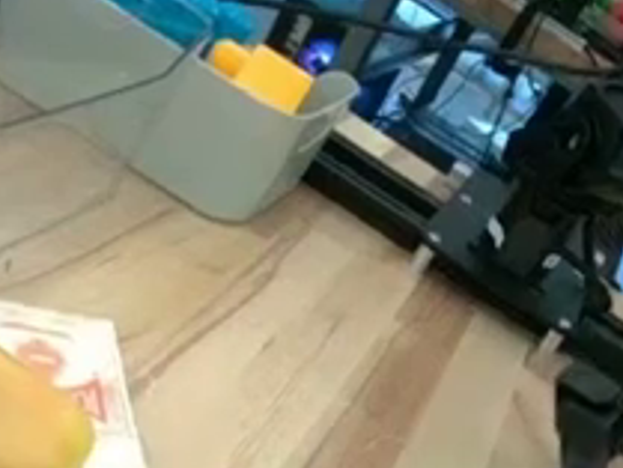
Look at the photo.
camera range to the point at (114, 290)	48.2 centimeters
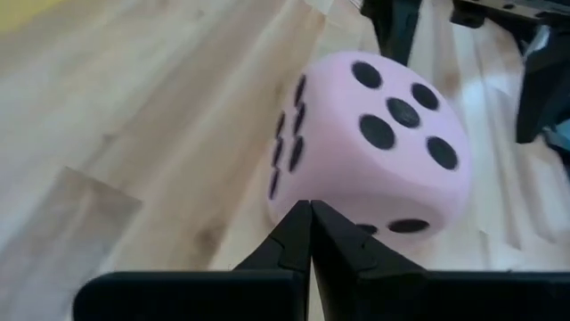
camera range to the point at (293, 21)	27.5 centimeters
